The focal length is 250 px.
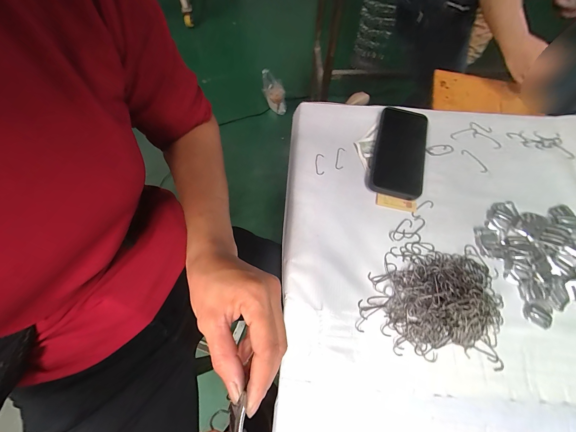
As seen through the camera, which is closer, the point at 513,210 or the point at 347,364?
the point at 347,364

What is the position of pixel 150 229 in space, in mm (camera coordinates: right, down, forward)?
(-175, 17, 314)

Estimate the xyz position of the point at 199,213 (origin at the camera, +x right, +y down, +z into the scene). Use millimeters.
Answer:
(-87, -2, 241)

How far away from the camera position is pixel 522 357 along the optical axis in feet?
1.017

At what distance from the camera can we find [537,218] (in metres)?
0.384

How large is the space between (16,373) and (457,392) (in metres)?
0.465

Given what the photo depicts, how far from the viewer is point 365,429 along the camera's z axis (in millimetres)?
280

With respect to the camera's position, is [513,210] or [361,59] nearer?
[513,210]

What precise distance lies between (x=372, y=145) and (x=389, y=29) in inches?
56.34

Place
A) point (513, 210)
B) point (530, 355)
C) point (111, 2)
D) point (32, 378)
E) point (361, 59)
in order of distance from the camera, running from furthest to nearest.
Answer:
point (361, 59)
point (513, 210)
point (530, 355)
point (32, 378)
point (111, 2)

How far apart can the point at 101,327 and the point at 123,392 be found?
0.115 m

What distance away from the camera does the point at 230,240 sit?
251 mm

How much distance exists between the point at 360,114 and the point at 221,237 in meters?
0.364

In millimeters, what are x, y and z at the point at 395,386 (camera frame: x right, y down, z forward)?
(129, 204, 296)

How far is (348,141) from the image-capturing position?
42.9 centimetres

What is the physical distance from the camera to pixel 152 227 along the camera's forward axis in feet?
1.037

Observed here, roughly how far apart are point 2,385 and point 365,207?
0.444 meters

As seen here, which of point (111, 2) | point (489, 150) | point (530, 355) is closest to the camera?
point (111, 2)

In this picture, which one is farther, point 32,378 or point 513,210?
point 513,210

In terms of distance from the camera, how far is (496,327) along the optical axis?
0.309 m

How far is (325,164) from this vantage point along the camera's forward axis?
16.19 inches

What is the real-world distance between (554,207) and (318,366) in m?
0.441

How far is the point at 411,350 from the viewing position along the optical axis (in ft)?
1.011
